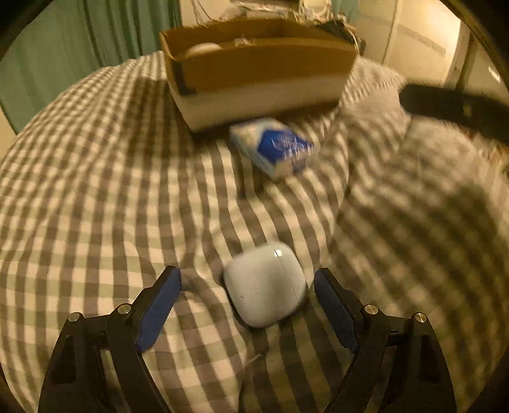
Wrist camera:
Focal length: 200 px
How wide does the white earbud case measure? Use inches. 1.8 inches.
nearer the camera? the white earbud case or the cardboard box The white earbud case.
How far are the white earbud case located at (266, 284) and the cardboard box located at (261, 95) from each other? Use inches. 6.7 inches.
